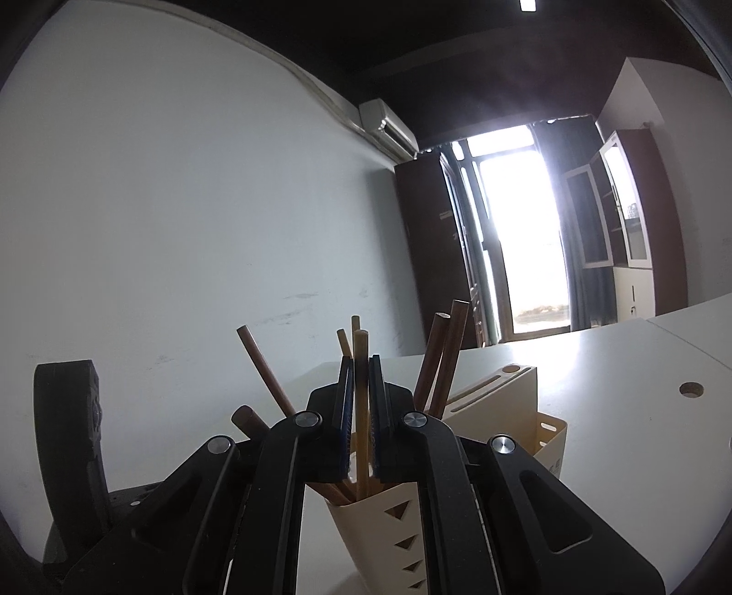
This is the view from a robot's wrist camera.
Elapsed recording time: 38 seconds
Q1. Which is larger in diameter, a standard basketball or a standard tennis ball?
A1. A standard basketball is larger in diameter than a standard tennis ball.

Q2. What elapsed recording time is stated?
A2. 38 seconds

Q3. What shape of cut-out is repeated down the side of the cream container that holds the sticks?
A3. Triangles

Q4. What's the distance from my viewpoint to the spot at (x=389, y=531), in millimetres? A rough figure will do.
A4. 125

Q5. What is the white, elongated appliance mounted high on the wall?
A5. It is a wall-mounted air conditioner.

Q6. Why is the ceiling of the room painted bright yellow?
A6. The ceiling is dark, not yellow.

